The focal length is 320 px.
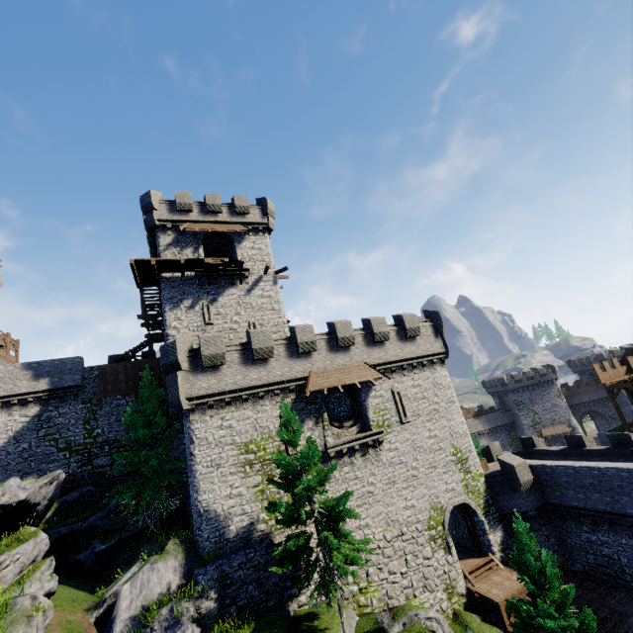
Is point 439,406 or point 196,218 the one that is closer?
point 439,406

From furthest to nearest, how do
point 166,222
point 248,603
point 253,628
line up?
point 166,222 > point 248,603 > point 253,628

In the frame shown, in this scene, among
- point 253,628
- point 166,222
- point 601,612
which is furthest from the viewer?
point 166,222

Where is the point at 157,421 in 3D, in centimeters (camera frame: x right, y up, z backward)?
(-1161, -770, -2314)

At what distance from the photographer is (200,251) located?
90.1 ft

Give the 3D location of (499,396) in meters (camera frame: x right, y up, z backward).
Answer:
(41.30, -17.92, -71.25)

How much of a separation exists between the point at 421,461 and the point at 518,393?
55.7 metres

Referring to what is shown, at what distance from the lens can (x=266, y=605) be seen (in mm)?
15312

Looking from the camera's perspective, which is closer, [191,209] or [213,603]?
[213,603]

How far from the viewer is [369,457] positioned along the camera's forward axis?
20625 millimetres

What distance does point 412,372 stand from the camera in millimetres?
24297

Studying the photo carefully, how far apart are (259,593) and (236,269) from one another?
864 inches

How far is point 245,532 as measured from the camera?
1678 cm

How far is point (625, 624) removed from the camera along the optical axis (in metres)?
16.6

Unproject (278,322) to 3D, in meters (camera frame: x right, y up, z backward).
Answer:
(-3.35, -0.56, -27.81)

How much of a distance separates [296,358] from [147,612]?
45.5 ft

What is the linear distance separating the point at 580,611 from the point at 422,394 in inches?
535

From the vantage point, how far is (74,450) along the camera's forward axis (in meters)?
25.8

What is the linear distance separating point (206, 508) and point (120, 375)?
17.9 meters

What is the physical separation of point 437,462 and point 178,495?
70.2 ft

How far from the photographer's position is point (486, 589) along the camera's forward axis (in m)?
18.7

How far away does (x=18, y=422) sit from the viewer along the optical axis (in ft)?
82.8

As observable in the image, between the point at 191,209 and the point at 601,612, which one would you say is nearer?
the point at 601,612
